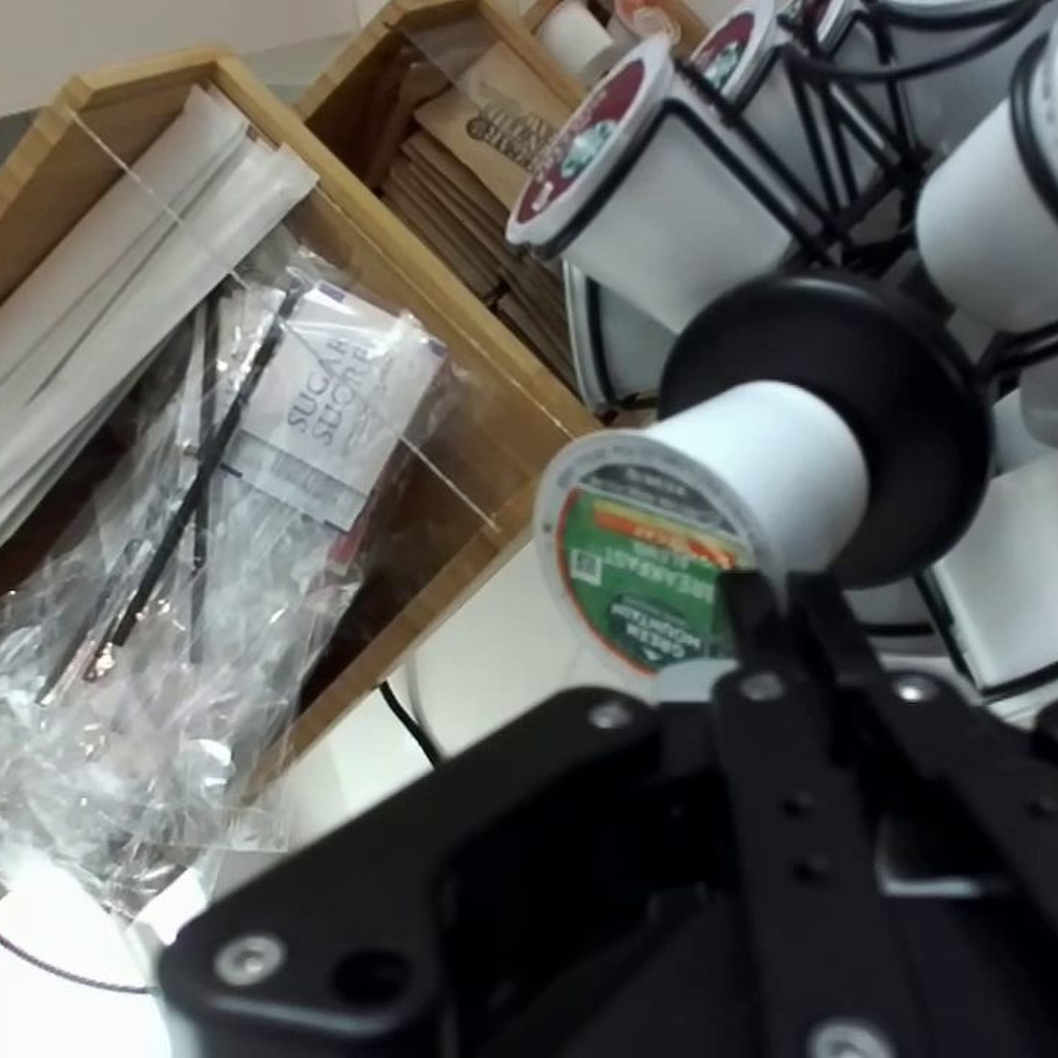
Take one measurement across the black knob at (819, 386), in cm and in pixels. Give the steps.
Actual span ≈ 6.3 cm
Endpoints: (722, 295), (969, 526)
Span in pixels = sqrt((969 - 722)^2 + (526 - 295)^2) = 338 px
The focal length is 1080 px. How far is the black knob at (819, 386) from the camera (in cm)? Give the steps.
Distance = focal length * actual span / span in pixels = 1080 * 6.3 / 338 = 20.1 cm
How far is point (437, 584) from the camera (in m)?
0.290
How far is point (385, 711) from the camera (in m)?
0.985
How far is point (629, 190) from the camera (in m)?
0.207
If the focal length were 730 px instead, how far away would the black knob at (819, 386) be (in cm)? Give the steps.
Distance = focal length * actual span / span in pixels = 730 * 6.3 / 338 = 13.6 cm
